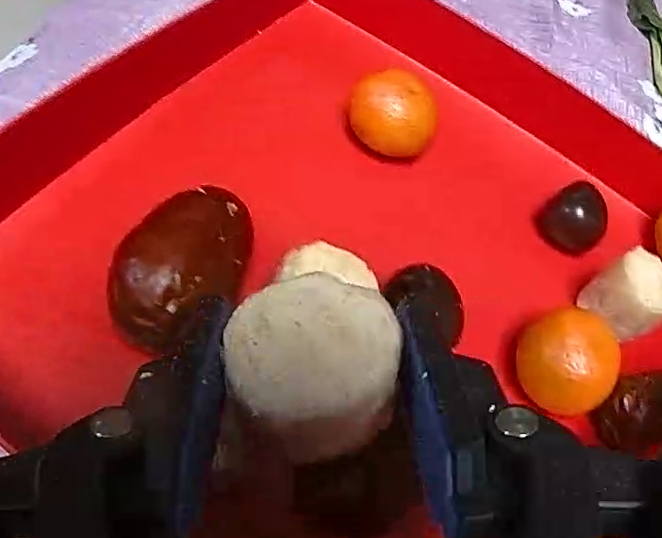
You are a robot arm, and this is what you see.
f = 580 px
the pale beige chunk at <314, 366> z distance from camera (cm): 10.2
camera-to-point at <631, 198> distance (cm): 24.6
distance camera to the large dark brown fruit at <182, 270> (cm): 13.5
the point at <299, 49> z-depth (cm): 23.4
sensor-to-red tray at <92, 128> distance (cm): 16.6
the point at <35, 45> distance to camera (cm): 21.2
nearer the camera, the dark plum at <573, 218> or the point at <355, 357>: point at <355, 357>
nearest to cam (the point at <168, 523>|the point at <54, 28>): point at <168, 523>
